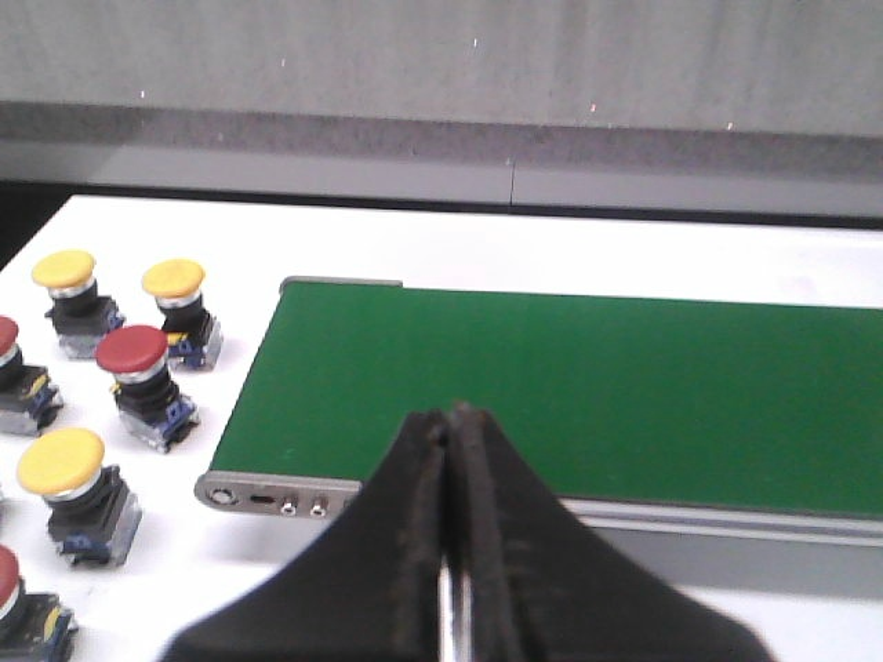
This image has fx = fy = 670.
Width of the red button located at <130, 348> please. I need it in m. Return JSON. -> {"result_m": 0.037}
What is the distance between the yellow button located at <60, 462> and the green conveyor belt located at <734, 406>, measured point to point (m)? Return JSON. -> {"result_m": 0.334}
